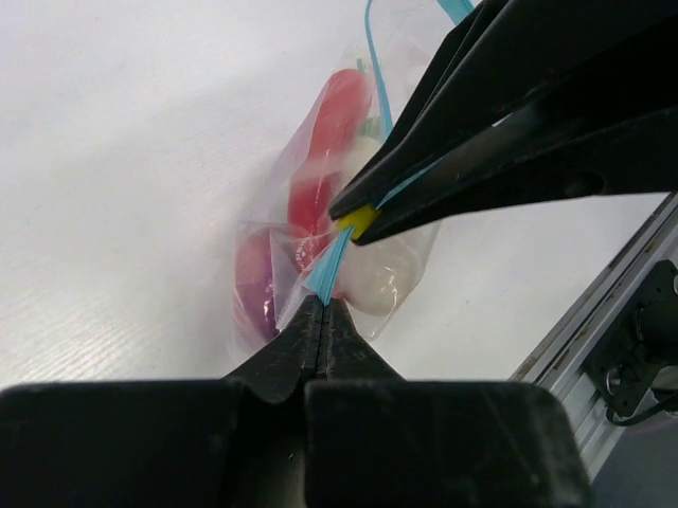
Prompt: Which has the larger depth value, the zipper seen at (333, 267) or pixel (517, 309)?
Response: pixel (517, 309)

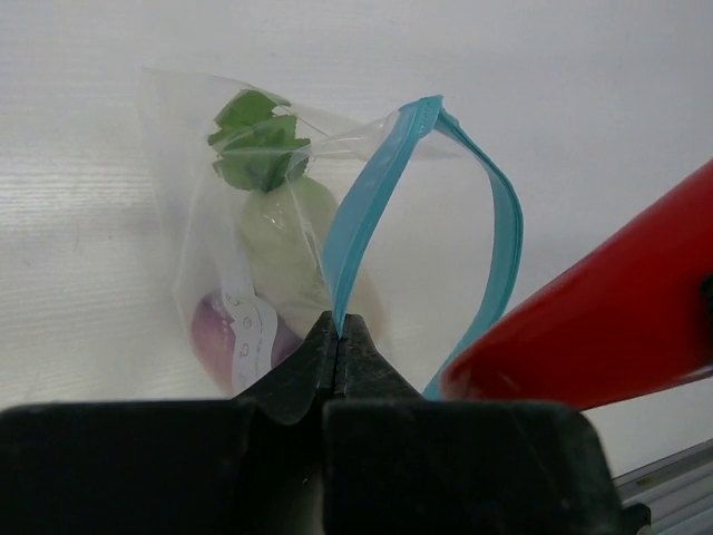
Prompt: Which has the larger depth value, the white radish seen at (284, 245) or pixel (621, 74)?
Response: pixel (621, 74)

